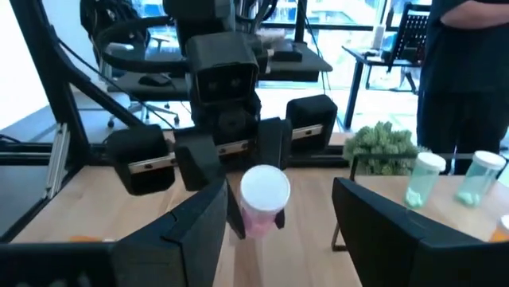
How far is the white cap at pixel (264, 182) from my fingertips? Roughly is fine. Tell me briefly. About 44 millimeters.
